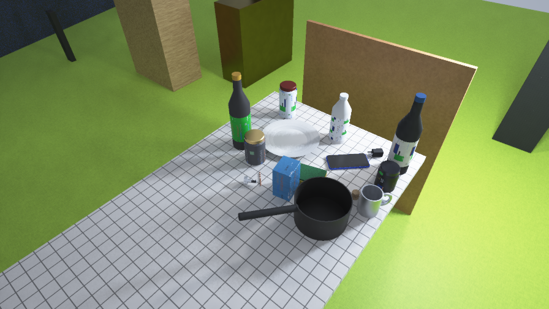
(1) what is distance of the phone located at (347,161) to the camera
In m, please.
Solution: About 1.184 metres.
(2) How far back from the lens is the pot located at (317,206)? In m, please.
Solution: About 1.040 metres.
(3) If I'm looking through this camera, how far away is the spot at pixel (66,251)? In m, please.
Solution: About 0.932 metres.
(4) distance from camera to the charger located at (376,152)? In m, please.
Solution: About 1.195 metres.
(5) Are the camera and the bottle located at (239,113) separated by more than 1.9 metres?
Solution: No.
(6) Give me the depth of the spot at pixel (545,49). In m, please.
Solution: About 1.797 metres.
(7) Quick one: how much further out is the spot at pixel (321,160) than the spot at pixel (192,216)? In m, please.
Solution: About 0.179 metres.
